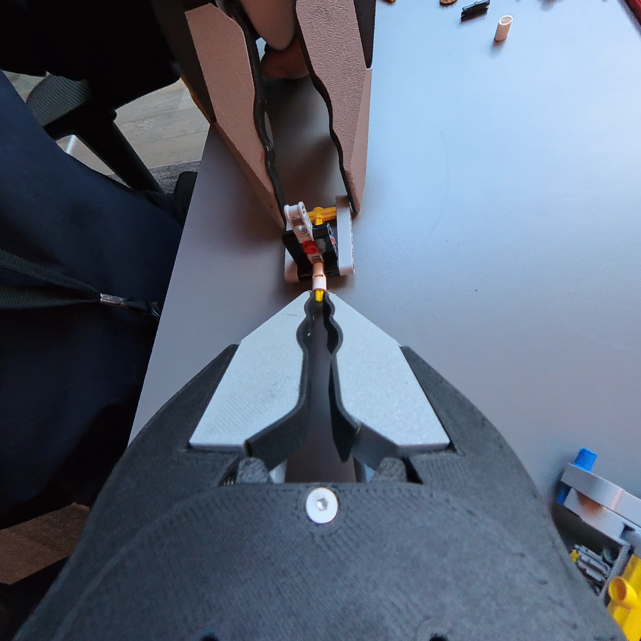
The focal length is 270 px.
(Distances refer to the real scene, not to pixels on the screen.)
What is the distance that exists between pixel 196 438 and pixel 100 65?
1.282ft

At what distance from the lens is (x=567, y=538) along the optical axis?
0.11 m

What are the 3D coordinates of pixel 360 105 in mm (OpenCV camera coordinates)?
(19, -105, 131)

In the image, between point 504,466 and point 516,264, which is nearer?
point 504,466

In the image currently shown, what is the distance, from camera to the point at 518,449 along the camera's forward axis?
0.12 m

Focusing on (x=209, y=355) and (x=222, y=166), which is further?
(x=222, y=166)

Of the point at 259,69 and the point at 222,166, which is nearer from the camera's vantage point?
the point at 259,69

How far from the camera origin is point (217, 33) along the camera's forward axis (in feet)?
0.41

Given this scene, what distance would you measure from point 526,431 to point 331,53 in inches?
7.50

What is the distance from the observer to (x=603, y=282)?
123 mm

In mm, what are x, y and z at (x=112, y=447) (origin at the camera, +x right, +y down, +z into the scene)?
(-197, 121, 255)

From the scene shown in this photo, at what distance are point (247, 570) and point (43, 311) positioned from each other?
0.780ft

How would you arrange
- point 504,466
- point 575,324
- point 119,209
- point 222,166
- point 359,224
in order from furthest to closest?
point 119,209 > point 222,166 > point 359,224 > point 575,324 > point 504,466

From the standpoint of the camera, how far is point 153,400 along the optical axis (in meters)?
0.17

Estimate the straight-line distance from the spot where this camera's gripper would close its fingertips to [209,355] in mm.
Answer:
80

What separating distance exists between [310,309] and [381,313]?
0.151 ft

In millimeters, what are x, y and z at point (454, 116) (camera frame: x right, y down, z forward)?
(83, -126, 166)

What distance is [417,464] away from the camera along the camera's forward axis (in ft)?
0.20

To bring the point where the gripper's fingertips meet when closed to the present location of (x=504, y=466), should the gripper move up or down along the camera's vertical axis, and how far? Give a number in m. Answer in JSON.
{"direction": "down", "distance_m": 0.047}

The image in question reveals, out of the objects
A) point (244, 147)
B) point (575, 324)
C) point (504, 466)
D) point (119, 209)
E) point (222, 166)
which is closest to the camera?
point (504, 466)

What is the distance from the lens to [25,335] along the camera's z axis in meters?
0.18

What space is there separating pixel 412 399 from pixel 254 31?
0.20m

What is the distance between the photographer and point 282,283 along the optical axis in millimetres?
169

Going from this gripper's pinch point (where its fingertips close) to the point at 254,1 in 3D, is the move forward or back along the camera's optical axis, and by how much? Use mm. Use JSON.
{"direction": "back", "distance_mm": 21}

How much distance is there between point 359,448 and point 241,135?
6.18 inches

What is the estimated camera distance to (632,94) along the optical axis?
0.14m

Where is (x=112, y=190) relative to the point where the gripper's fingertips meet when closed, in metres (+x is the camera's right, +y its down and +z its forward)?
(-0.200, -0.111, 0.106)
